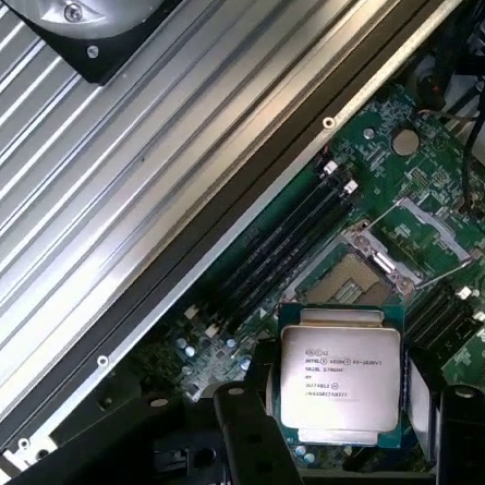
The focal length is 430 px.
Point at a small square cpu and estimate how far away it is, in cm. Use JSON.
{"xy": [340, 387], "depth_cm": 13.8}
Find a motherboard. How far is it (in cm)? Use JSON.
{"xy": [463, 294], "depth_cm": 31.3}
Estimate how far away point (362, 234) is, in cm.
31.8
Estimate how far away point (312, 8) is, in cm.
34.5
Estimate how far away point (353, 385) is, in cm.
13.7
